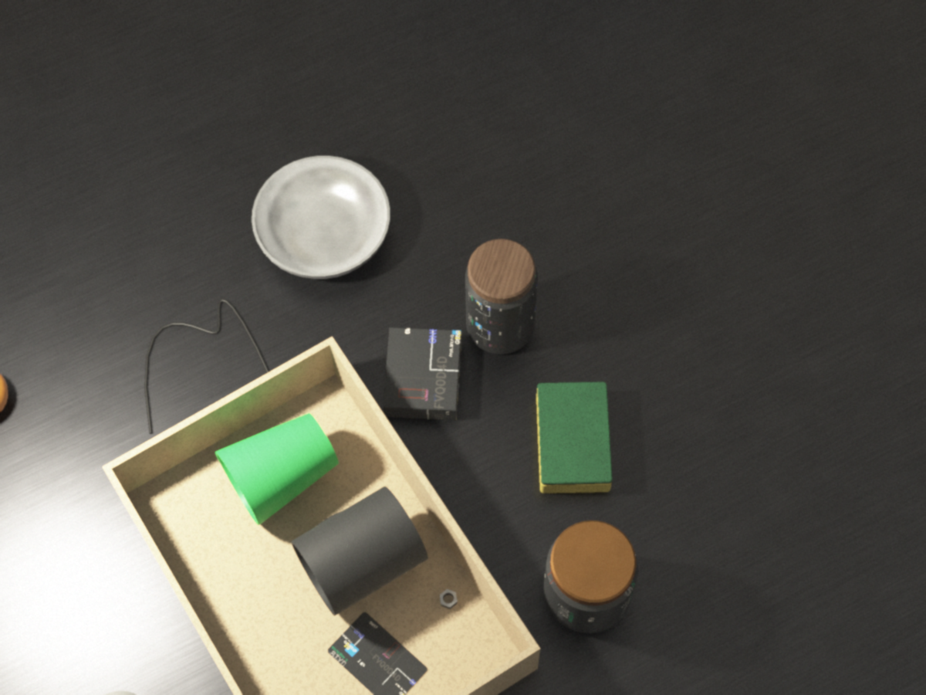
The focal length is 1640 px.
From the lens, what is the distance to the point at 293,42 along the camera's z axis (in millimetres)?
1899

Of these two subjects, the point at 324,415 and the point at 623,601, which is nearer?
the point at 623,601

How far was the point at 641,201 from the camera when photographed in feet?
5.915

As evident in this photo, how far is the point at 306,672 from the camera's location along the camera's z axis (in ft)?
5.190

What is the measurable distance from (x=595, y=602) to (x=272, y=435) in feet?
1.172

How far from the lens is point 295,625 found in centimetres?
160.2

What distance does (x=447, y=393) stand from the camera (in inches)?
66.11

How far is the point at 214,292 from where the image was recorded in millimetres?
1762

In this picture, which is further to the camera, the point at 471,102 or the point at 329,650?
the point at 471,102

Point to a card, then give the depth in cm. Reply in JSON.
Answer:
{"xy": [376, 658], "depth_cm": 158.6}

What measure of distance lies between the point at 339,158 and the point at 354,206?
5.5 cm

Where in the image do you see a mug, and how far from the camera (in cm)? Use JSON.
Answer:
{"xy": [359, 550], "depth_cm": 153.9}

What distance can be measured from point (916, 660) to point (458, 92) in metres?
0.793

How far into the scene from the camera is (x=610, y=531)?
60.47 inches

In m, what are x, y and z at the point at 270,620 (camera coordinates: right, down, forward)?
(-0.189, 0.267, 1.604)

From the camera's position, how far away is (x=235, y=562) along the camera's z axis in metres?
1.630

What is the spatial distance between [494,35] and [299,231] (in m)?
0.337

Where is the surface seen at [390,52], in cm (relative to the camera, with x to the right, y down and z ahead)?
(-8.3, -34.0, 189.1)

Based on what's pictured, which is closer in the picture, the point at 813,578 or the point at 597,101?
the point at 813,578
